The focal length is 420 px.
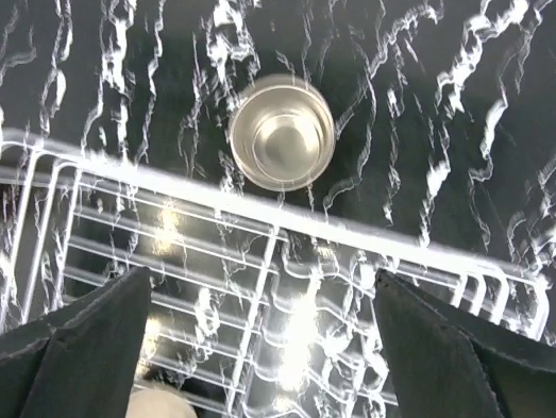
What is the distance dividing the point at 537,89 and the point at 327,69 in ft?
0.61

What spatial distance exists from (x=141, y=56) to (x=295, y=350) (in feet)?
1.04

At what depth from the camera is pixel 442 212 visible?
15.29 inches

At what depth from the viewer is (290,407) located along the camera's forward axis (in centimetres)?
40.5

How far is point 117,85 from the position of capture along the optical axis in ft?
1.30

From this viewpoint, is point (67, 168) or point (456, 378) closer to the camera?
point (456, 378)

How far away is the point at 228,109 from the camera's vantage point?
394 millimetres

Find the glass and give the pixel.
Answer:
(283, 133)

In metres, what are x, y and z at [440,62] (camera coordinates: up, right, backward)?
(0.131, 0.146, -0.382)

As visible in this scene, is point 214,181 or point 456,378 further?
point 214,181

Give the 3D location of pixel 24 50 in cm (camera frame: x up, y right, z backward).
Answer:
(15.4, -24.7, -40.0)

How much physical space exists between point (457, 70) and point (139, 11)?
0.977ft

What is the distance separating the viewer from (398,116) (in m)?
0.39

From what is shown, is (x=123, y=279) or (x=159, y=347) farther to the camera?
(x=159, y=347)

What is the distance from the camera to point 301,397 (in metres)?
0.40

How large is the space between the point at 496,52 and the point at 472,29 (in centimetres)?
3.0

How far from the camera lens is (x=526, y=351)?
0.08m

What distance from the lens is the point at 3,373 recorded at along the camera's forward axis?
0.07 m
